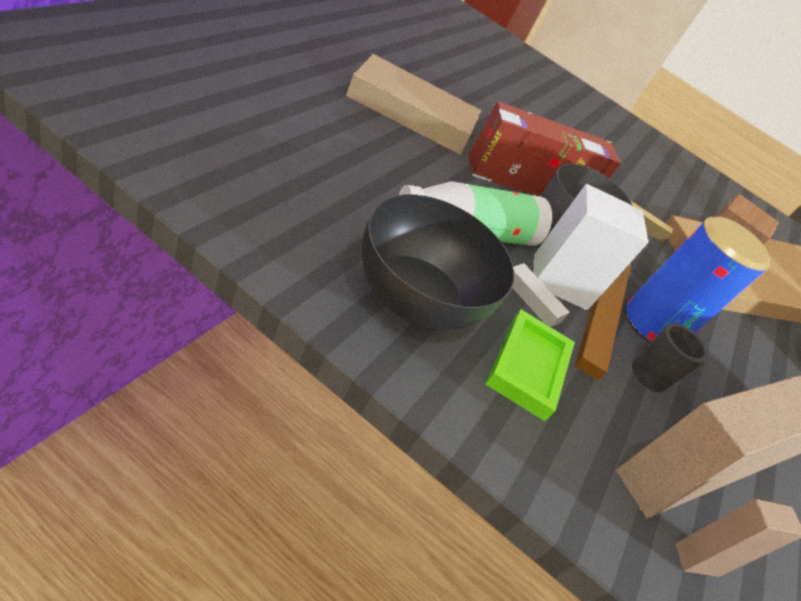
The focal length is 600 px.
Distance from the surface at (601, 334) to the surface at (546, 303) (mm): 58
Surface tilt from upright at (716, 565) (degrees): 0
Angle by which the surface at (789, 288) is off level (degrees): 0
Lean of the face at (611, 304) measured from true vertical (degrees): 90
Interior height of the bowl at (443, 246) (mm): 50
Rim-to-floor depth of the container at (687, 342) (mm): 43
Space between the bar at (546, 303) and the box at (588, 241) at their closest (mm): 6
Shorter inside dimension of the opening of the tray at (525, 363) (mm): 40
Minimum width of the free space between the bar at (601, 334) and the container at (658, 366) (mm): 27
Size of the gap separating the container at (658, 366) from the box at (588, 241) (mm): 61
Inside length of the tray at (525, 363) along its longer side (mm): 72
